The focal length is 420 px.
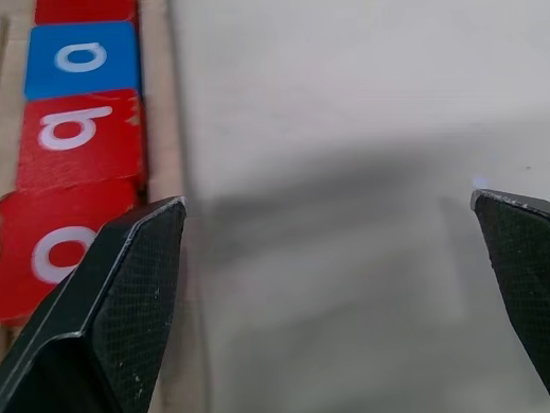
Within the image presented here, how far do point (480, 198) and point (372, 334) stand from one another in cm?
4.2

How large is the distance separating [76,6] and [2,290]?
0.096 meters

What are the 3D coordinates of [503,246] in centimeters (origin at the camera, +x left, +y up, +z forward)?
(-4.9, -0.9, 8.9)

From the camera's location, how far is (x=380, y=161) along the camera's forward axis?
4.98 inches

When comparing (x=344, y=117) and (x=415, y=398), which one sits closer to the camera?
(x=415, y=398)

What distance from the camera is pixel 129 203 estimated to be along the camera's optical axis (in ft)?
0.336

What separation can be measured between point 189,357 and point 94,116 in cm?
6.9

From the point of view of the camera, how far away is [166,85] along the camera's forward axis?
0.426ft

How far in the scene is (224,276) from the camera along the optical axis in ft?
0.344

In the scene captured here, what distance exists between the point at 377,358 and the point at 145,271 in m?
0.058

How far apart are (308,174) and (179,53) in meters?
0.062

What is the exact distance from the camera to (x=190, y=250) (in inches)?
4.21

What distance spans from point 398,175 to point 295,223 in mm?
36

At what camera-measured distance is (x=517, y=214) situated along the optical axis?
83mm

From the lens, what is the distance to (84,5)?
137 mm

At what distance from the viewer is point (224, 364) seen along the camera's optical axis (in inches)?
3.71

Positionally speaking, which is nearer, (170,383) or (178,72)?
(170,383)

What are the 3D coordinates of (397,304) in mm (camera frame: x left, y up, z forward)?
(-31, -25, 105)

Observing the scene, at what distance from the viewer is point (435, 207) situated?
0.392ft

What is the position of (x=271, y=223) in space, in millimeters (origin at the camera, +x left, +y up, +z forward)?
(1, -5, 114)
